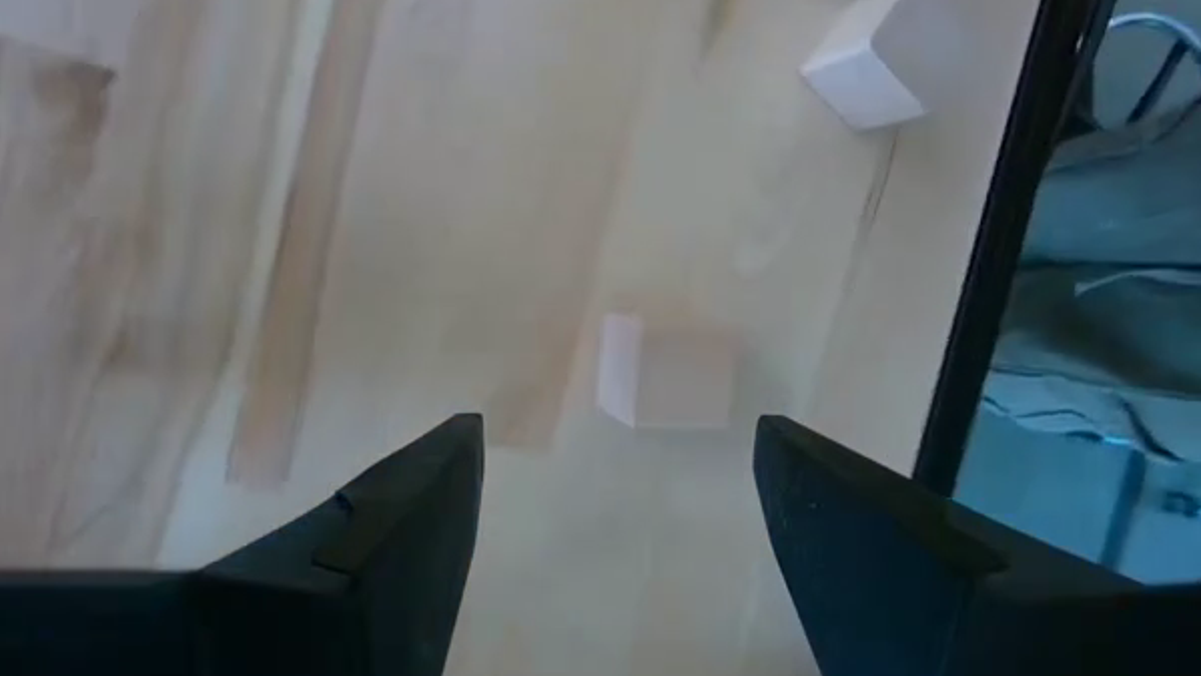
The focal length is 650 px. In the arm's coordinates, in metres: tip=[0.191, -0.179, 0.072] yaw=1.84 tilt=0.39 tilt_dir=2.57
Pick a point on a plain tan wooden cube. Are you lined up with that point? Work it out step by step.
Plain tan wooden cube: at (668, 366)
Spot straight below the gripper: (519, 372)
Gap right in the image ≈ 0.049 m
Gap up in the image ≈ 0.000 m
Image right, in the arm's axes = (cos(yaw), sin(yaw)) = (cos(1.84), sin(1.84)) = (-0.266, 0.964)
Image up, in the arm's axes = (-sin(yaw), cos(yaw)) = (-0.964, -0.266)
Move = gap right × image right + gap up × image up = 0.049 × (-0.266, 0.964) + 0.000 × (-0.964, -0.266) = (-0.013, 0.047) m
Target = tip + move = (0.191, -0.179) + (-0.013, 0.047) = (0.178, -0.132) m
Length of the move = √((-0.013)² + 0.047²) = 0.049 m
Lined up (within 0.02 m)? 0.049 ≥ 0.02, so no
